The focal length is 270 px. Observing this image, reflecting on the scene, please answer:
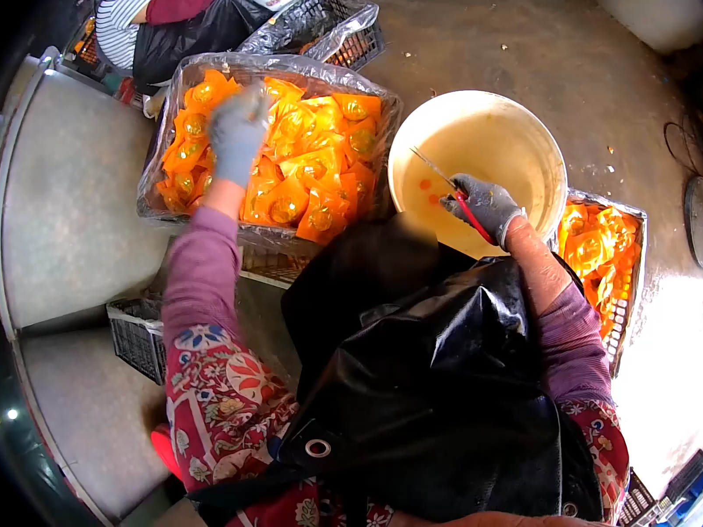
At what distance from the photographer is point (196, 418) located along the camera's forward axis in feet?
0.456

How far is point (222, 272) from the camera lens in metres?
0.295

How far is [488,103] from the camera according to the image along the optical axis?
1.166 feet

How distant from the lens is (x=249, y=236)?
44.9 cm

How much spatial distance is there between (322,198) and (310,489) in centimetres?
44.3

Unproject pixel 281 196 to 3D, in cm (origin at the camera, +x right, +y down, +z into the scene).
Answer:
(-12.7, -11.9, 46.8)

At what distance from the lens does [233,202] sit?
0.320 metres

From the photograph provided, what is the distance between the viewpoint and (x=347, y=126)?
1.664 ft

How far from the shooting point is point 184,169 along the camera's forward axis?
388 mm

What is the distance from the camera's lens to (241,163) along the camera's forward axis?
316mm

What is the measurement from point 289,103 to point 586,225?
2.272 feet

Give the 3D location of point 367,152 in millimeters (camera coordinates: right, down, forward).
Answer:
(28, -222, 513)

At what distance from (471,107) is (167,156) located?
1.796ft

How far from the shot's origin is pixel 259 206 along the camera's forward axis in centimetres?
46.7

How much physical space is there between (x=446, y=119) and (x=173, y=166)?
474 mm

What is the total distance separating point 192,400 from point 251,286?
0.782 m

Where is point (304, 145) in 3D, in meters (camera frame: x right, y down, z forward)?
(-0.089, -0.211, 0.452)
